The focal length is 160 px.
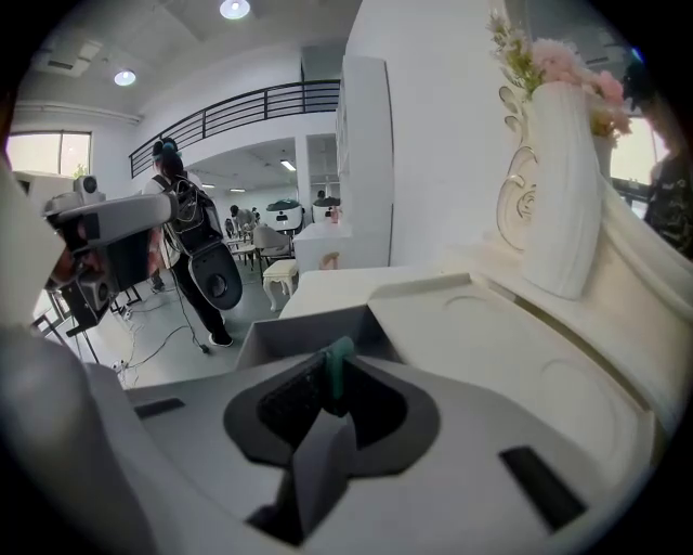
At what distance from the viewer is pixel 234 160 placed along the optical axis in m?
2.882

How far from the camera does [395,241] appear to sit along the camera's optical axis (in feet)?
2.924

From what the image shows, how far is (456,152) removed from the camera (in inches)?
12.42

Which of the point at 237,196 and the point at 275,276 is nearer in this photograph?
the point at 275,276

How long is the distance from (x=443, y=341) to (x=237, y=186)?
491.4 cm

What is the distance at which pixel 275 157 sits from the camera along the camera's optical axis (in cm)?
306.9

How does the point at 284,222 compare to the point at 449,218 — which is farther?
the point at 284,222

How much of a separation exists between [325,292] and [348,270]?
0.399ft

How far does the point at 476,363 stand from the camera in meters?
0.077

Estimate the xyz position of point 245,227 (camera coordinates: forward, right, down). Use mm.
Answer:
(2978, -1895, -1013)

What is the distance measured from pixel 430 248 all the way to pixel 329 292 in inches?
16.50

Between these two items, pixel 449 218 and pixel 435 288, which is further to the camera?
pixel 449 218

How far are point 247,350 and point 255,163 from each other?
4543mm

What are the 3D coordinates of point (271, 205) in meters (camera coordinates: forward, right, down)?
(2.224, -1.008, -1.068)

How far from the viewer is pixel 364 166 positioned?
78.9cm

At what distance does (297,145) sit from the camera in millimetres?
2436

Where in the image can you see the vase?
(563, 206)

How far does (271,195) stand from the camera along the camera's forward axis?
3.756 metres
